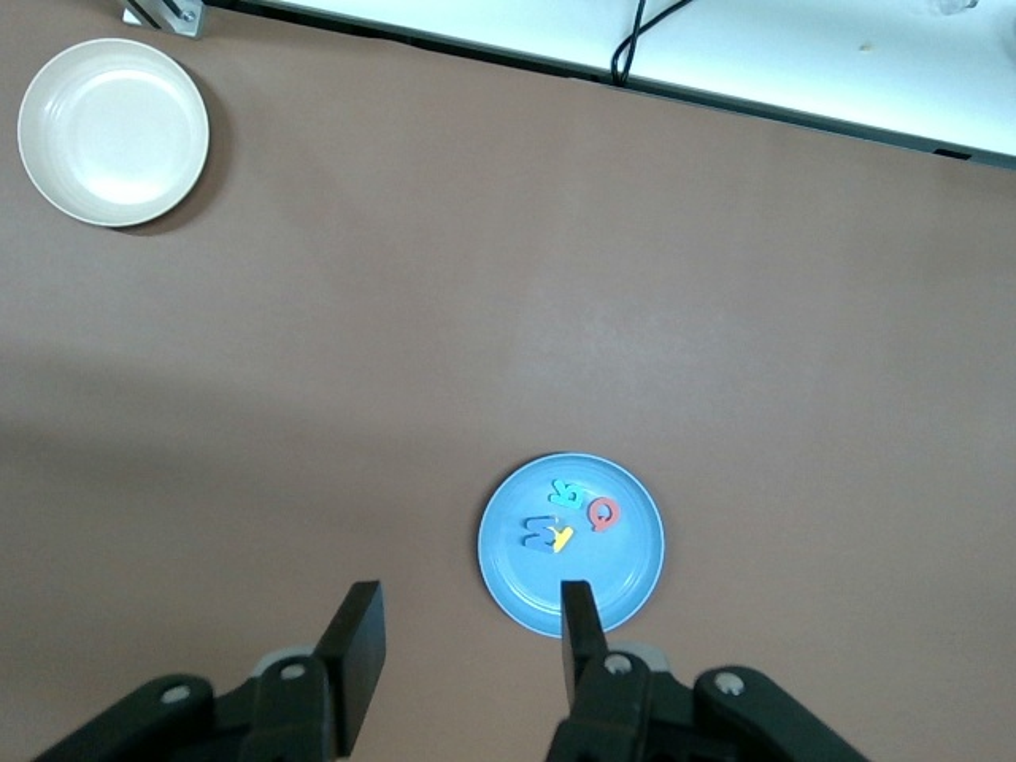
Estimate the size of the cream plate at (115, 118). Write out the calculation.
Actual size ≈ 20.9 cm
Edges: (46, 65), (180, 199)
Size in pixels = sqrt((180 - 46)^2 + (199 - 65)^2) = 190 px
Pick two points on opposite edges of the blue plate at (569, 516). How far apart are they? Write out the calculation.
Actual size ≈ 19.7 cm
Edges: (480, 554), (663, 531)
Size in pixels = sqrt((663 - 480)^2 + (554 - 531)^2) = 184 px
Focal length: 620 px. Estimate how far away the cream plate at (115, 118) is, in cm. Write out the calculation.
Distance = focal length * actual size / size in pixels = 620 * 20.9 / 190 = 68.2 cm
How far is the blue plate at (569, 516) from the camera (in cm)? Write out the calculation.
Distance = focal length * actual size / size in pixels = 620 * 19.7 / 184 = 66.4 cm
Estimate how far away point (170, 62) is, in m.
0.659
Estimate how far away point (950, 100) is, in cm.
68.2
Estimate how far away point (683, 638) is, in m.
0.674
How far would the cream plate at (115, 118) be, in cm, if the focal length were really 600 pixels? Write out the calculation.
Distance = focal length * actual size / size in pixels = 600 * 20.9 / 190 = 66.0 cm
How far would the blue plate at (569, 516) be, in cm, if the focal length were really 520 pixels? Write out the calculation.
Distance = focal length * actual size / size in pixels = 520 * 19.7 / 184 = 55.7 cm
